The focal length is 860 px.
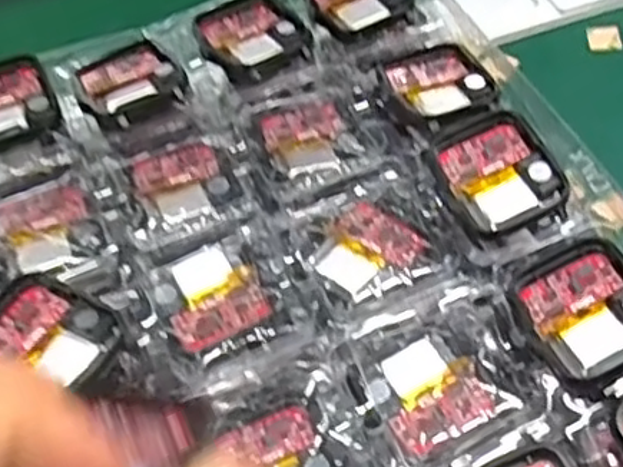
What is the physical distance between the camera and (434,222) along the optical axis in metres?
0.288

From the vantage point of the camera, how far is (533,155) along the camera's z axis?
281mm

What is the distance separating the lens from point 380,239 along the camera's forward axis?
0.947ft

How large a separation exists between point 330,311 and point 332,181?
0.177ft

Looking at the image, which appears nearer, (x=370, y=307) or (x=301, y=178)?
(x=370, y=307)

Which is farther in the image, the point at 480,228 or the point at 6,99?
the point at 6,99

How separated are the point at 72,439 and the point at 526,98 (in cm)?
30.6

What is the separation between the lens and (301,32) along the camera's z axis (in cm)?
33.4

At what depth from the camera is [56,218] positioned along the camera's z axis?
31.2cm

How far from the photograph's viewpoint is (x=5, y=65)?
344mm

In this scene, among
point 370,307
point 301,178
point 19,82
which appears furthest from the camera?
point 19,82

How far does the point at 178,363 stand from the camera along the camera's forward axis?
0.267 meters

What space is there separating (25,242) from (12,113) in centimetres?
5.2

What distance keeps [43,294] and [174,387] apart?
0.050 metres

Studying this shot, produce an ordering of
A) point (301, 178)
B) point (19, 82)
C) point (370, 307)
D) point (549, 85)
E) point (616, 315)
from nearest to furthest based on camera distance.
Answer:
point (616, 315), point (370, 307), point (301, 178), point (19, 82), point (549, 85)

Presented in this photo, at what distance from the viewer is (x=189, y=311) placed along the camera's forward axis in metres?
0.281

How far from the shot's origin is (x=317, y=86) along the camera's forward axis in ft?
1.089

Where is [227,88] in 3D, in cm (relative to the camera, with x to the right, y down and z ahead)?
(-3.2, -5.6, 33.6)

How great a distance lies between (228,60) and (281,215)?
2.85 inches

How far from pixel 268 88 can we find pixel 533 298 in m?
0.136

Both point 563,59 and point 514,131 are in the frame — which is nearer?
point 514,131

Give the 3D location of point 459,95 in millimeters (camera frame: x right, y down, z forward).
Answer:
(54, -50, 308)

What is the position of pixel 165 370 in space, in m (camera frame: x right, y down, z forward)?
(-0.044, 0.041, 0.265)
